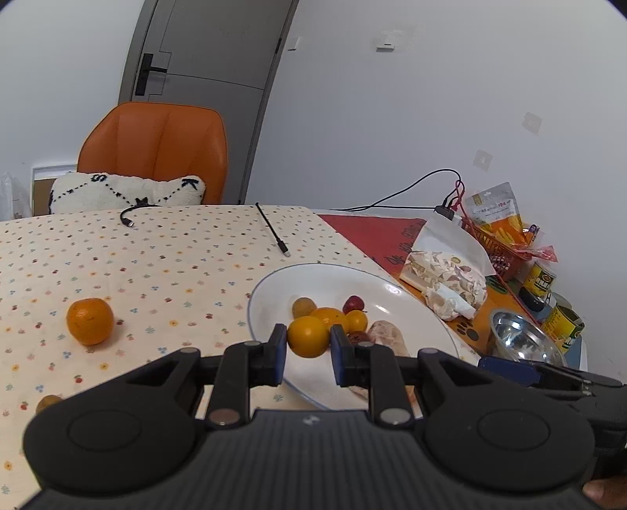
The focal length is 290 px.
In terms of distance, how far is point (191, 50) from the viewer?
3.796ft

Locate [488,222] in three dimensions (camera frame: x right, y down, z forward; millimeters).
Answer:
(477, -106, 672)

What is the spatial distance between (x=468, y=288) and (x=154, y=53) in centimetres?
166.3

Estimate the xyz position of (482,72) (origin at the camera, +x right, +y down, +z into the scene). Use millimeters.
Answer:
(540, -592, 646)

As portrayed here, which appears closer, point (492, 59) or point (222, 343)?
point (222, 343)

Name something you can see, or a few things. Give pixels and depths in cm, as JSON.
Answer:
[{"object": "desk", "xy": [156, 267], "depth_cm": 30.7}, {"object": "white plate", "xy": [412, 309], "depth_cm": 31.7}, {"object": "yellow-orange fruit", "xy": [308, 341], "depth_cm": 14.4}, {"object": "loose orange", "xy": [89, 320], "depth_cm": 17.4}]

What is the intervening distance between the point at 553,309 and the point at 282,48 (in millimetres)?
1836

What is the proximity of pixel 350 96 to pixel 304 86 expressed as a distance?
35.9cm

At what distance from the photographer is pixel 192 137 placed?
0.75m

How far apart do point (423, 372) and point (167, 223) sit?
1.358 feet

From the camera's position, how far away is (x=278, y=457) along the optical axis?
4.7cm

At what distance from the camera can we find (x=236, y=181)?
1.81m

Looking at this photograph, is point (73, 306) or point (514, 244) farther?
point (514, 244)

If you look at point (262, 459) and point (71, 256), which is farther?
point (71, 256)

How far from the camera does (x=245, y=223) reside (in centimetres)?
47.8

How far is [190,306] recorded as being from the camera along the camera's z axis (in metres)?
0.27

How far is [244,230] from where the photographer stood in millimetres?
454

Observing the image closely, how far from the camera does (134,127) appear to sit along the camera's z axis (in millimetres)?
689
